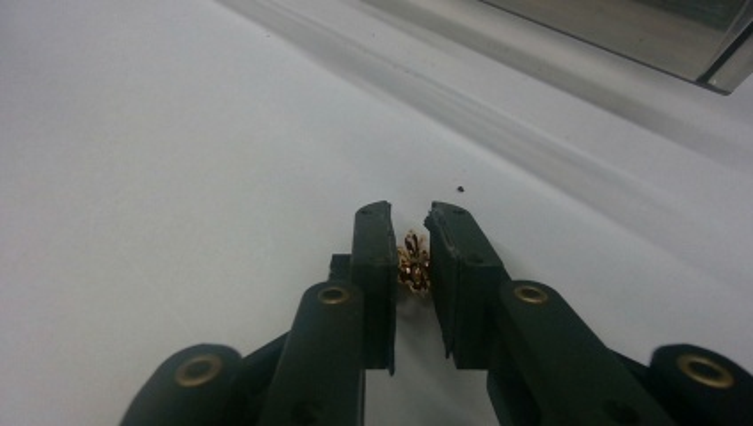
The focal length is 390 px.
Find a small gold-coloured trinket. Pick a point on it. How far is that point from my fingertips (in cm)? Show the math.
Where the fingertips would meet: pixel (406, 235), depth: about 11.2 cm
Small gold-coloured trinket: pixel (414, 254), depth: about 9.6 cm
Forward = object depth - fingertip depth = 9.6 - 11.2 = -1.6 cm
Right of the fingertips: about 0.1 cm
Down from the fingertips: about 0.4 cm
Total distance = sqrt(forward^2 + right^2 + down^2) = sqrt((-1.6)^2 + 0.1^2 + 0.4^2) = 1.7 cm
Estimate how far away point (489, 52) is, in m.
0.15
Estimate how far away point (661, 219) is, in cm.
11.6
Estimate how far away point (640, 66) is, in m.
0.14
